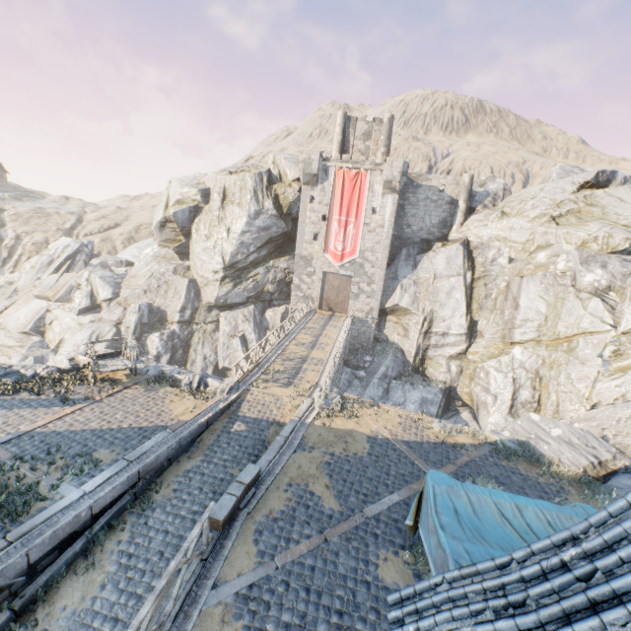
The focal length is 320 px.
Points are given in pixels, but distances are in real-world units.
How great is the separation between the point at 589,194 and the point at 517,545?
103ft

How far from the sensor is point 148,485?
10.2 m

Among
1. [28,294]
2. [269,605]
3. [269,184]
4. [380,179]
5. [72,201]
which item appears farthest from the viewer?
[72,201]

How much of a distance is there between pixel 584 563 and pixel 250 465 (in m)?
8.44

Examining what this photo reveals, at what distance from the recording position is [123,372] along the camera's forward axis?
15.4 meters

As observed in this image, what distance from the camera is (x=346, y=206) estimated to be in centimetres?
2950

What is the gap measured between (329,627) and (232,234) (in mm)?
31095

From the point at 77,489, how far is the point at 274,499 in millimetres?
5357

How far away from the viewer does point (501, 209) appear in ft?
93.8

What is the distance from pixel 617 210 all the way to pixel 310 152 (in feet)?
81.6

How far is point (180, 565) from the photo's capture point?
20.6ft

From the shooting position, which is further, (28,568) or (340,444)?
(340,444)

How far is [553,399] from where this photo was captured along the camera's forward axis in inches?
771

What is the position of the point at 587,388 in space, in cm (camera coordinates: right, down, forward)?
(1573, 425, 1827)

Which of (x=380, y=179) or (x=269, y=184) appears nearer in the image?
(x=380, y=179)

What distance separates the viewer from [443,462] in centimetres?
1171

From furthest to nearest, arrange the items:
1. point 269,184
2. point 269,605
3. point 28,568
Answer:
point 269,184, point 28,568, point 269,605

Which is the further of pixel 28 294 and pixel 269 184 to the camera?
pixel 28 294

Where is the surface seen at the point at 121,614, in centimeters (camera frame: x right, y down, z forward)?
(-453, 699, 737)

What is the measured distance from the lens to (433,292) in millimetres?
29422

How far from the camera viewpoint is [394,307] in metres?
30.8

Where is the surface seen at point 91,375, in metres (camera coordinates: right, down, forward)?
(-9.85, 2.62, 13.86)

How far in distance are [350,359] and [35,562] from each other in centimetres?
2724
